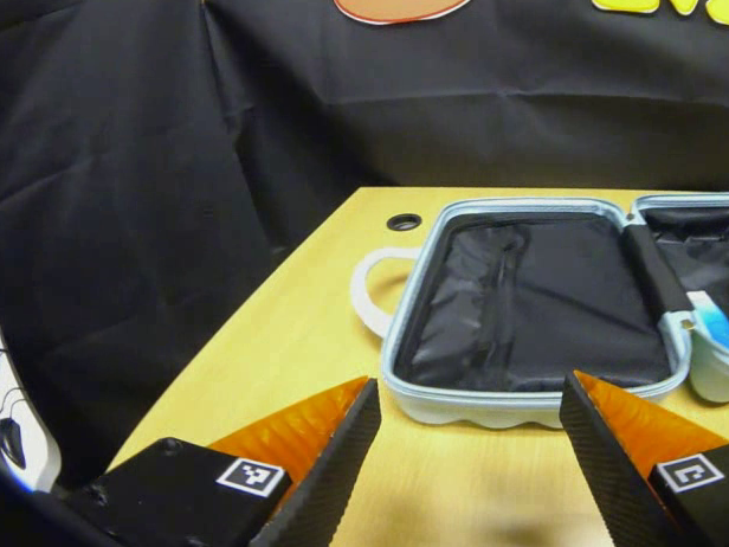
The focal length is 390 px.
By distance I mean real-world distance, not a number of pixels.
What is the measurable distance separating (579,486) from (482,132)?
1.875 ft

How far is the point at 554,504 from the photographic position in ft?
0.601

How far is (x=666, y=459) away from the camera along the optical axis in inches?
2.49

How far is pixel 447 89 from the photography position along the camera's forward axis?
530 mm

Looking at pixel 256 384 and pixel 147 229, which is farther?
pixel 147 229

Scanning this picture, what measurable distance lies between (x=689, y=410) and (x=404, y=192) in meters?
0.580

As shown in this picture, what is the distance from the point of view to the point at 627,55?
36.9 cm

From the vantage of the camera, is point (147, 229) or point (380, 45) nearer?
point (380, 45)

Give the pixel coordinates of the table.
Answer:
(289,315)

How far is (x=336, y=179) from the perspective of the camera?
28.73 inches

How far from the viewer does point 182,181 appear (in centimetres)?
66.4

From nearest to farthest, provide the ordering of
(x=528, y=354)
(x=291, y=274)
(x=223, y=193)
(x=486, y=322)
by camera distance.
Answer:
(x=528, y=354), (x=486, y=322), (x=291, y=274), (x=223, y=193)

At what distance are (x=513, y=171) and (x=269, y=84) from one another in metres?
0.497

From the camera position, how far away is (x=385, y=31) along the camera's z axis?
50.3 centimetres

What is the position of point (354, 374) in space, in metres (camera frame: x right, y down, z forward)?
(-0.013, 0.101, 0.328)

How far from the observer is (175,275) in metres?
0.730

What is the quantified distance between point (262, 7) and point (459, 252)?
2.028ft

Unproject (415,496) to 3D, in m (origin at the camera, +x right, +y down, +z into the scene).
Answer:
(0.021, 0.176, 0.220)
